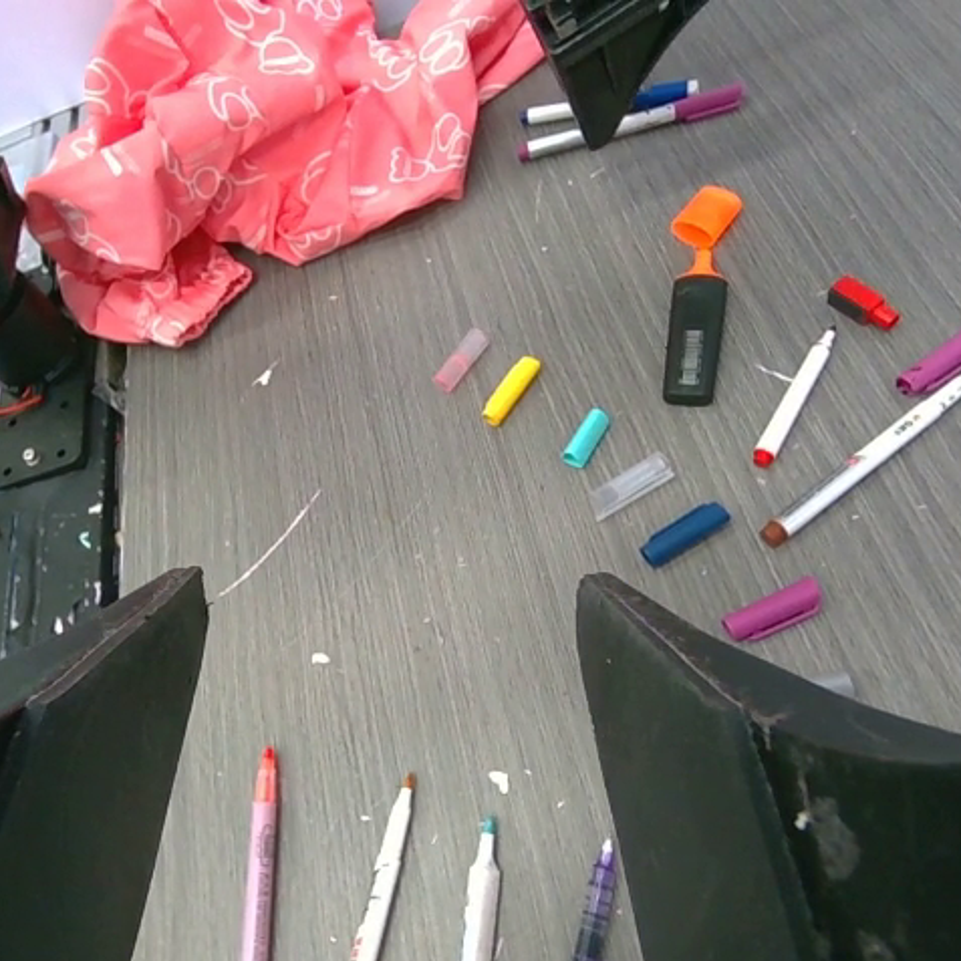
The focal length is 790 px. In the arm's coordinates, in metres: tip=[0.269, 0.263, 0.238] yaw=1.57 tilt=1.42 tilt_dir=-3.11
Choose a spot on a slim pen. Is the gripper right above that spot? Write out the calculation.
Slim pen: pixel (367, 937)
Spot straight below the gripper: (521, 796)
Offset right in the picture ≈ -0.067 m
Offset up in the picture ≈ -0.053 m
Picture right, in the arm's axes = (cos(yaw), sin(yaw)) = (cos(1.57), sin(1.57)) = (0.001, 1.000)
Picture up, in the arm's axes = (-sin(yaw), cos(yaw)) = (-1.000, 0.001)
Move = offset right × picture right + offset up × picture up = -0.067 × (0.001, 1.000) + (-0.053) × (-1.000, 0.001) = (0.053, -0.067) m
New position = tip + move = (0.269, 0.263) + (0.053, -0.067) = (0.322, 0.196) m
Length of the move = √(0.053² + (-0.067)²) = 0.085 m
Lined up (within 0.02 m)? 0.085 ≥ 0.02, so no
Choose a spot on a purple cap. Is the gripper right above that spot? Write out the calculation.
Purple cap: pixel (959, 353)
Spot straight below the gripper: (521, 796)
Offset right in the picture ≈ 0.221 m
Offset up in the picture ≈ 0.179 m
Picture right, in the arm's axes = (cos(yaw), sin(yaw)) = (cos(1.57), sin(1.57)) = (0.001, 1.000)
Picture up, in the arm's axes = (-sin(yaw), cos(yaw)) = (-1.000, 0.001)
Move = offset right × picture right + offset up × picture up = 0.221 × (0.001, 1.000) + 0.179 × (-1.000, 0.001) = (-0.179, 0.221) m
New position = tip + move = (0.269, 0.263) + (-0.179, 0.221) = (0.090, 0.484) m
Length of the move = √((-0.179)² + 0.221²) = 0.284 m
Lined up (within 0.02 m)? 0.284 ≥ 0.02, so no
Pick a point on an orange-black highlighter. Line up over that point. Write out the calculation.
Orange-black highlighter: pixel (700, 297)
Spot straight below the gripper: (521, 796)
Offset right in the picture ≈ 0.116 m
Offset up in the picture ≈ 0.236 m
Picture right, in the arm's axes = (cos(yaw), sin(yaw)) = (cos(1.57), sin(1.57)) = (0.001, 1.000)
Picture up, in the arm's axes = (-sin(yaw), cos(yaw)) = (-1.000, 0.001)
Move = offset right × picture right + offset up × picture up = 0.116 × (0.001, 1.000) + 0.236 × (-1.000, 0.001) = (-0.236, 0.116) m
New position = tip + move = (0.269, 0.263) + (-0.236, 0.116) = (0.033, 0.379) m
Length of the move = √((-0.236)² + 0.116²) = 0.263 m
Lined up to begin with (within 0.02 m)? 0.263 ≥ 0.02, so no
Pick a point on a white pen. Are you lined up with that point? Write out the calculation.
White pen: pixel (770, 442)
Spot straight below the gripper: (521, 796)
Offset right in the picture ≈ 0.132 m
Offset up in the picture ≈ 0.148 m
Picture right, in the arm's axes = (cos(yaw), sin(yaw)) = (cos(1.57), sin(1.57)) = (0.001, 1.000)
Picture up, in the arm's axes = (-sin(yaw), cos(yaw)) = (-1.000, 0.001)
Move = offset right × picture right + offset up × picture up = 0.132 × (0.001, 1.000) + 0.148 × (-1.000, 0.001) = (-0.148, 0.132) m
New position = tip + move = (0.269, 0.263) + (-0.148, 0.132) = (0.121, 0.395) m
Length of the move = √((-0.148)² + 0.132²) = 0.198 m
Lined up (within 0.02 m)? 0.198 ≥ 0.02, so no
